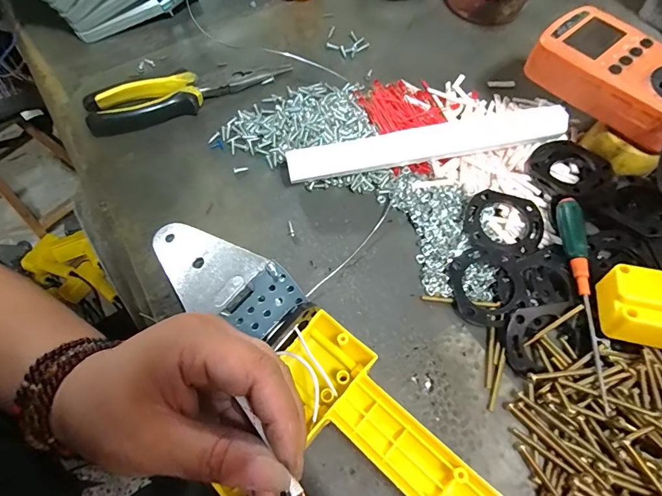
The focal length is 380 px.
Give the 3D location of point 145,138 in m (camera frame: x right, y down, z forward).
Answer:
(-0.173, -0.102, 0.345)

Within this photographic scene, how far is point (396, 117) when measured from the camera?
1.125ft

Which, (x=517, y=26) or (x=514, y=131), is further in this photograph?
(x=517, y=26)

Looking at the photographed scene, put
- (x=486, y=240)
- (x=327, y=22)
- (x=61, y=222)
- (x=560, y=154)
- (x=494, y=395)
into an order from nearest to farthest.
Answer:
(x=494, y=395)
(x=486, y=240)
(x=560, y=154)
(x=327, y=22)
(x=61, y=222)

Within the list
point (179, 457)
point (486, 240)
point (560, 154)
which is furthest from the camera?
point (560, 154)

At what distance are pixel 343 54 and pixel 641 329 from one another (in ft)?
1.139

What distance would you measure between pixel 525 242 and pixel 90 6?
0.466 metres

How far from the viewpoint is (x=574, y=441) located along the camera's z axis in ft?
0.794

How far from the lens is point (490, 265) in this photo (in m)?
0.291

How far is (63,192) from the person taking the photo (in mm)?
1177

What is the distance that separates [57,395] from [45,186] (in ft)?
4.413

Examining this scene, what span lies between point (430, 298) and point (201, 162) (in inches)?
8.85

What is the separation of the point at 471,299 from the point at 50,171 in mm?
1427

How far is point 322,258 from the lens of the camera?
29.9 centimetres

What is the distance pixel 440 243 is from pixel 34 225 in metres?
1.182

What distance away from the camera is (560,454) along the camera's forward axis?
237mm

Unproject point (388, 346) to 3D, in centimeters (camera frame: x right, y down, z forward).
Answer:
(4.0, 6.9, 26.8)

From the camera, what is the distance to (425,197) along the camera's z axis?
319mm

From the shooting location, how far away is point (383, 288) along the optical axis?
290mm

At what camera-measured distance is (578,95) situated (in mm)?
310

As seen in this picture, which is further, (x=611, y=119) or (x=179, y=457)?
(x=611, y=119)

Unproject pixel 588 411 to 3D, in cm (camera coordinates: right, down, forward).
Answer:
(15.9, 10.2, 24.4)

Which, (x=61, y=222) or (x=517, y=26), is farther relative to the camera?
(x=61, y=222)
